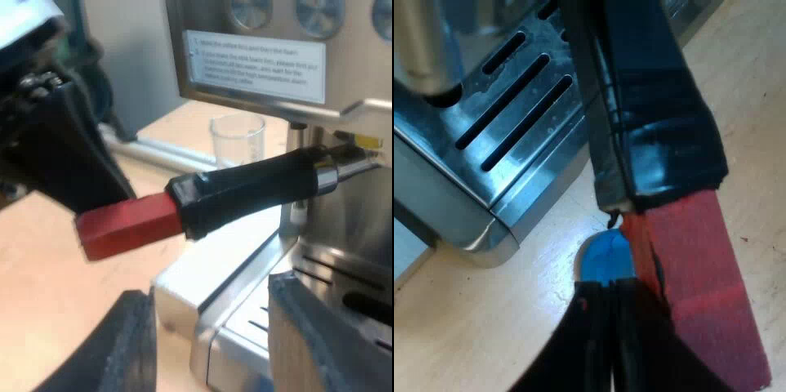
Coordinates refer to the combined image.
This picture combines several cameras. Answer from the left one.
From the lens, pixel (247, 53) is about 8.6 inches away.
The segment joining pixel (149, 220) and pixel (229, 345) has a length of 5.5 inches.
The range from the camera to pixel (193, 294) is 15.0 inches.
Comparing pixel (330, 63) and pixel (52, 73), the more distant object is pixel (52, 73).
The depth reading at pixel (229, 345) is 13.2 inches.
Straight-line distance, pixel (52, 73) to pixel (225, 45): 3.9 inches.
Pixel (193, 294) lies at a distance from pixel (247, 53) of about 8.5 inches.
